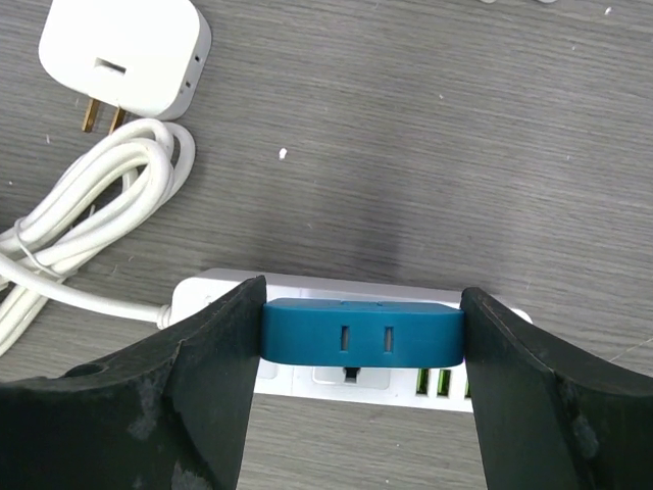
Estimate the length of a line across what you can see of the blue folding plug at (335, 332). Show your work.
True size ~ 5.8 cm
Endpoints: (262, 330), (463, 337)
Size in pixels = sqrt((463 - 262)**2 + (337 - 330)**2) = 201 px
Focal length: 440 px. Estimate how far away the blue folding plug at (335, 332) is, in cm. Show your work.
Depth = focal length * true size / size in pixels = 440 * 5.8 / 201 = 12.7 cm
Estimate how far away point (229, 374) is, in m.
0.107
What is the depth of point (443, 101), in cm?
21.5
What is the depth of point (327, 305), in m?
0.134
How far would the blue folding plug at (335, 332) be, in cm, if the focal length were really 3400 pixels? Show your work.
Depth = focal length * true size / size in pixels = 3400 * 5.8 / 201 = 98.1 cm
